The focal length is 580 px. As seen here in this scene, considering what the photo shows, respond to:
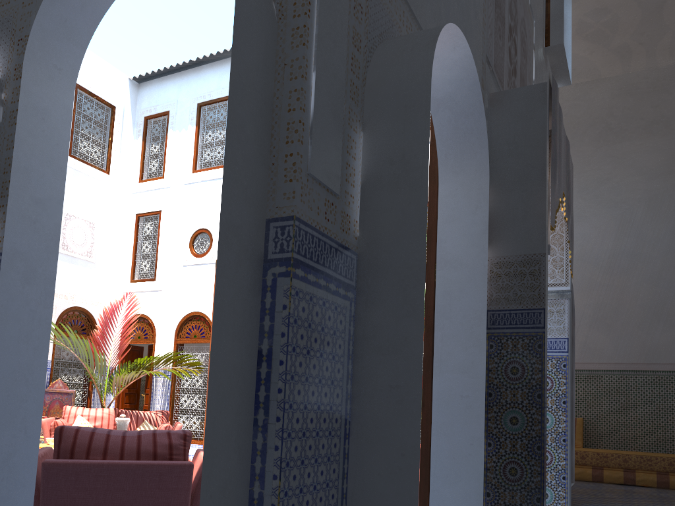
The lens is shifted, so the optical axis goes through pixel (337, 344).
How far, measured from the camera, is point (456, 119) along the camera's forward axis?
6.51 feet

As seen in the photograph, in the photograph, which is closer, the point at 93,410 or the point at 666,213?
the point at 93,410

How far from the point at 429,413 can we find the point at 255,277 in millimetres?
1253

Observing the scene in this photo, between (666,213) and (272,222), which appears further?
(666,213)

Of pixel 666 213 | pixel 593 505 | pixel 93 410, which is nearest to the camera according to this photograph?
pixel 593 505

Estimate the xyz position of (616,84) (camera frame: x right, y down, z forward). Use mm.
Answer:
(3639, -3393, 7527)

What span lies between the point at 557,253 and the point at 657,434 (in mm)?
4334

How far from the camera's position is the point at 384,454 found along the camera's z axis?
1362 mm

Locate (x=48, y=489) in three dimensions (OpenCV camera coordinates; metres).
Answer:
(-1.14, 0.57, 2.27)

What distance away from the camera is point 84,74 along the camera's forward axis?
745cm

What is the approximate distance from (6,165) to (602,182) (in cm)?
744

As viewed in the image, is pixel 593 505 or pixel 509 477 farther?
pixel 593 505

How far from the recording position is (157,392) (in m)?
7.43

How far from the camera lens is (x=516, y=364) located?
2.67 meters

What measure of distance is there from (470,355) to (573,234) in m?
2.10

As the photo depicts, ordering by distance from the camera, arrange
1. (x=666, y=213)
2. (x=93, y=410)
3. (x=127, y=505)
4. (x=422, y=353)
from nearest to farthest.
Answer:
(x=422, y=353), (x=127, y=505), (x=93, y=410), (x=666, y=213)

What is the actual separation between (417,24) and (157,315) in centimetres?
632

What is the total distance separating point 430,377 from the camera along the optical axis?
7.41 ft

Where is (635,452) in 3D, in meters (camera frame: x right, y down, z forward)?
(3.34, 1.22, 6.48)

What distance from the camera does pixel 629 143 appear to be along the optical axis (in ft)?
24.2

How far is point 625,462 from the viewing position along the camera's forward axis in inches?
251

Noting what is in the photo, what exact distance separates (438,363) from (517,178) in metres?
1.26

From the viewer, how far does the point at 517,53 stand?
3559 millimetres
